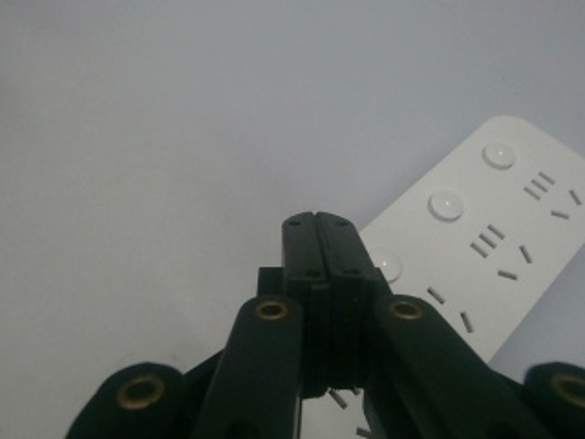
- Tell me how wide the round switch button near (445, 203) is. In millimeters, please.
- Just about 15 millimeters.
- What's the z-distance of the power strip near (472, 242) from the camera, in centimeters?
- The camera is 16.3 centimeters from the power strip near (472, 242).
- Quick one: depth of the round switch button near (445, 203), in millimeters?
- The round switch button near (445, 203) sits about 170 millimeters away.
